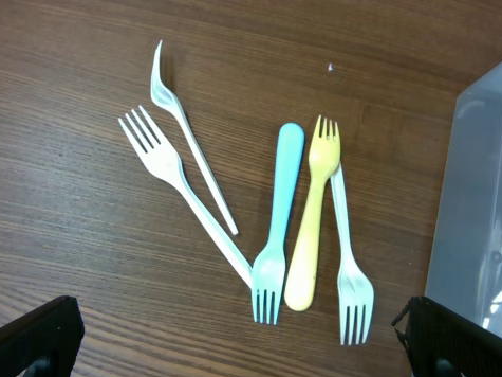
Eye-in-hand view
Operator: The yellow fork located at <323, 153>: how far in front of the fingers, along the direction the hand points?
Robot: 0.197 metres
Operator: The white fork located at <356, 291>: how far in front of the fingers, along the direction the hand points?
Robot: 0.131 metres
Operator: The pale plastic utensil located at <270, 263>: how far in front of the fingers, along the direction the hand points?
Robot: 0.140 metres
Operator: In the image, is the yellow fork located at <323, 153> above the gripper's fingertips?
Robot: yes
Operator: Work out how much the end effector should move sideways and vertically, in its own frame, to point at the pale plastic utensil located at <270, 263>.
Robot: right: 0.019 metres, down: 0.091 metres
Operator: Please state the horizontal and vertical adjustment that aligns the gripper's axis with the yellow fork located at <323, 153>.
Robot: right: 0.064 metres, down: 0.024 metres
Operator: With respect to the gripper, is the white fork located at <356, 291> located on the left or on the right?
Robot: right
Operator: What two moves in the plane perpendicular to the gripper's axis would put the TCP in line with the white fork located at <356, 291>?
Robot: right: 0.085 metres, down: 0.112 metres
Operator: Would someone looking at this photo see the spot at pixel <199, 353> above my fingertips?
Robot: no
